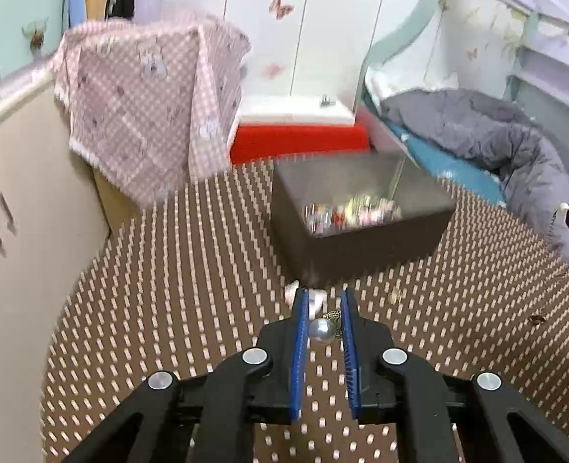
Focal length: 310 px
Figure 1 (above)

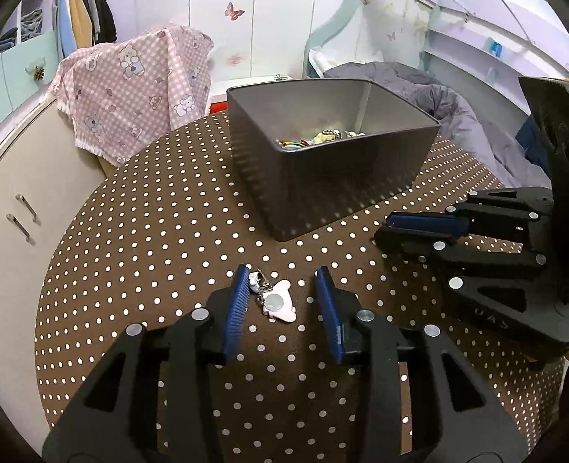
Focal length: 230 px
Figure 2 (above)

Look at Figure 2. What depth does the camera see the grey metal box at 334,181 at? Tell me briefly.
It's about 4.7 inches away.
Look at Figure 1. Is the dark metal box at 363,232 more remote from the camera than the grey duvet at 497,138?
No.
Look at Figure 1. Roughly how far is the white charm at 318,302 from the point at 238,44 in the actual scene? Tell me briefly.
It's about 50.5 inches.
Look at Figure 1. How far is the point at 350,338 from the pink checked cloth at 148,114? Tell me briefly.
That's roughly 36.5 inches.
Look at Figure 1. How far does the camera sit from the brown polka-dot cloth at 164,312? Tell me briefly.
Somewhere near 8.6 inches.
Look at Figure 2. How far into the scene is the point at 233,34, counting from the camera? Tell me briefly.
Close to 38.4 inches.
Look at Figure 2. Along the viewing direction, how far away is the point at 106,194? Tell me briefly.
Roughly 6.3 inches.
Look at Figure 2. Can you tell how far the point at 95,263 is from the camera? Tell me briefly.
4.7 inches, roughly.
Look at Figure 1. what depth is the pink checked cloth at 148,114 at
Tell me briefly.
About 32.0 inches.
